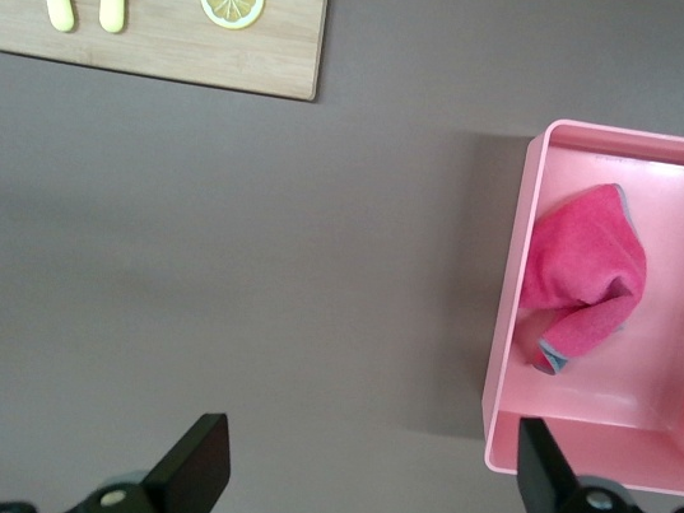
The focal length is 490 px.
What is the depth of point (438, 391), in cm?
55.2
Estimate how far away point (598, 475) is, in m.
0.467
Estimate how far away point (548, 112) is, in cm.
49.8
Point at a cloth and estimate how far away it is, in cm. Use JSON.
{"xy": [578, 280], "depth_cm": 47.5}
